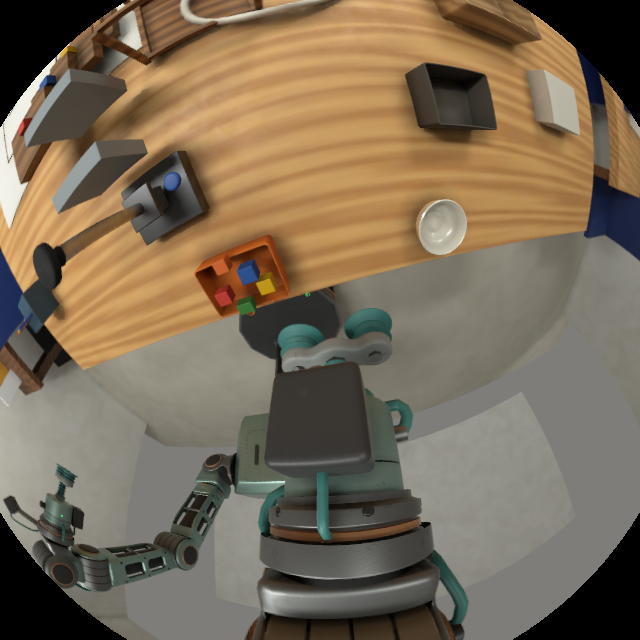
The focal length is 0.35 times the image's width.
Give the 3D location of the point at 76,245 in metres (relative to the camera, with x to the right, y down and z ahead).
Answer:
(-0.242, -0.074, 0.119)

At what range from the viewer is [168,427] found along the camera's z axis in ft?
8.381

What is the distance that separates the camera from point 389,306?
1.493 meters

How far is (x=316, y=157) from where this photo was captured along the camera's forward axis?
0.295 meters

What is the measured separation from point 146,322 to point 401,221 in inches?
25.01

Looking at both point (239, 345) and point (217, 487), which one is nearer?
point (217, 487)

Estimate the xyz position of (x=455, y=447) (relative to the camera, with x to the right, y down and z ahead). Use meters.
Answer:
(2.513, 2.364, 3.177)

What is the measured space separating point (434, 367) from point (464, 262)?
3.821 feet

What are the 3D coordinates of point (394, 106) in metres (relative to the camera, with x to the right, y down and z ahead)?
(0.122, -0.350, 0.236)

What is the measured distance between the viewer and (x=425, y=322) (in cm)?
162.7

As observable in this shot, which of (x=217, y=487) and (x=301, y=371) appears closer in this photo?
(x=301, y=371)

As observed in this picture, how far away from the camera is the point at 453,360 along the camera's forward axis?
2024 millimetres

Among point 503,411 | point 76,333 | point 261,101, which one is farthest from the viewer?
point 503,411

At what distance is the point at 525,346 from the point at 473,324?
4.956 ft

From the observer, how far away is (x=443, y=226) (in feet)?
1.230

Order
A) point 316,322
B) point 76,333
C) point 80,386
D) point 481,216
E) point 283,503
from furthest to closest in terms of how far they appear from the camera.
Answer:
point 80,386
point 316,322
point 76,333
point 481,216
point 283,503

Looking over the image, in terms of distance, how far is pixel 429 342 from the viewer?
5.861 feet

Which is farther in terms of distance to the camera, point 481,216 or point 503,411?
point 503,411

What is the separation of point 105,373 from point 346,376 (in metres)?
3.063

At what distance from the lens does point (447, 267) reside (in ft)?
4.343

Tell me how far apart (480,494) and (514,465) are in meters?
0.871

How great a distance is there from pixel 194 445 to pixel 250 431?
139.28 inches

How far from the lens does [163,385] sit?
6.143 ft
